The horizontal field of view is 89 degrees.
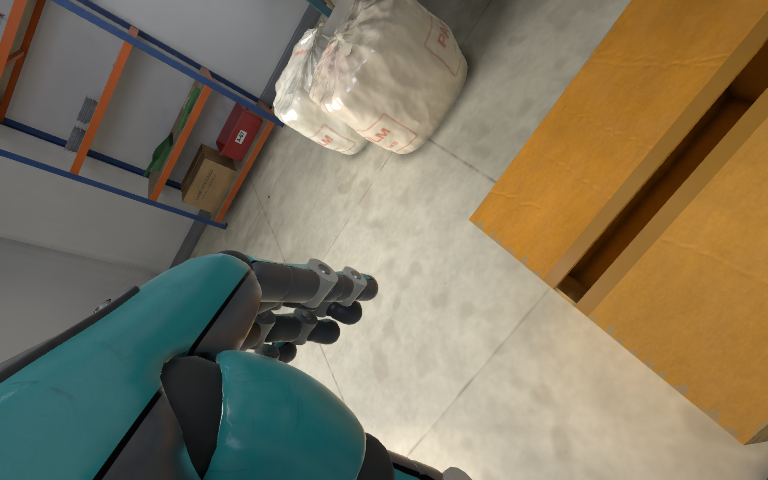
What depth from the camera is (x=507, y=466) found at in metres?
0.898

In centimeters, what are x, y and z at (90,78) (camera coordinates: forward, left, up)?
(243.2, 183.1, 100.8)

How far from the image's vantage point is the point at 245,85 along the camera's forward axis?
2.826 metres

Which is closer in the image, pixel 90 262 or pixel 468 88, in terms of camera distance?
pixel 468 88

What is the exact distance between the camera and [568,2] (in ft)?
3.890

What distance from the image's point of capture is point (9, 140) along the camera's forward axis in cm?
242.1

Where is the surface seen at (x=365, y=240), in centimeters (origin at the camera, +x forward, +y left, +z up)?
(156.5, 7.4, -0.2)

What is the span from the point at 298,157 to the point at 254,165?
2.254 feet

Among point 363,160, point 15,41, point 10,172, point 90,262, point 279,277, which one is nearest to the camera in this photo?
point 279,277

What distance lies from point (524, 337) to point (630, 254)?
55.1cm

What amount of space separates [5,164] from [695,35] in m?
3.434

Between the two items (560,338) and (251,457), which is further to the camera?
(560,338)

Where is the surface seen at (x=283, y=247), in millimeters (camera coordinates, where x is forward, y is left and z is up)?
(2080, 536, -40)

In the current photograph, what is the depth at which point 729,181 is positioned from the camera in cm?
41.4

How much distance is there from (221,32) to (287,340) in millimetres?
3034

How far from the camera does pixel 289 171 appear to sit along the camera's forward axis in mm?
2334

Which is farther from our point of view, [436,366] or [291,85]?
[291,85]

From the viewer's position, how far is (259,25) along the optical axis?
2.669 meters

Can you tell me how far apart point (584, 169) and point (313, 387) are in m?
0.568

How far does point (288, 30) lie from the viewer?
276.0 cm

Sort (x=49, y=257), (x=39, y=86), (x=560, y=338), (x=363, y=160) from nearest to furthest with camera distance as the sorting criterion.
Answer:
(x=560, y=338) → (x=363, y=160) → (x=39, y=86) → (x=49, y=257)

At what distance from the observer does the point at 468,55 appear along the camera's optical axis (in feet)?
4.766

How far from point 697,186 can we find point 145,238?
11.407 feet
